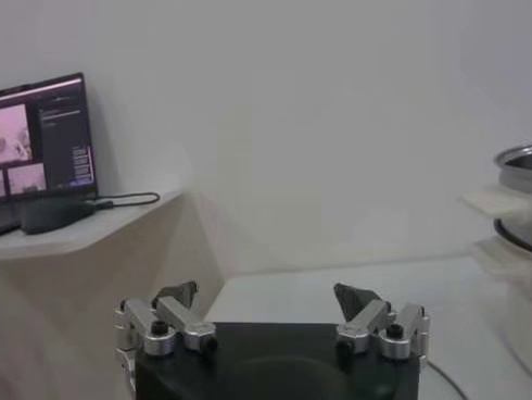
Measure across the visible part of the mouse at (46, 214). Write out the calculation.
Physical size ≈ 10.4 cm
Opposite edges: (20, 220), (96, 205)
Apparent size = sqrt((96 - 20)^2 + (220 - 205)^2) = 77 px
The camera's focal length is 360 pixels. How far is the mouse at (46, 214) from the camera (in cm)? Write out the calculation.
Depth = focal length * physical size / apparent size = 360 * 10.4 / 77 = 48.6 cm
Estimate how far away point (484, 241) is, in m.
0.373
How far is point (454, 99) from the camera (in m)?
0.621
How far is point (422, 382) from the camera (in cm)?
39.5
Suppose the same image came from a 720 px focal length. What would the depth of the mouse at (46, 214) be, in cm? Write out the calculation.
Depth = focal length * physical size / apparent size = 720 * 10.4 / 77 = 97.2 cm
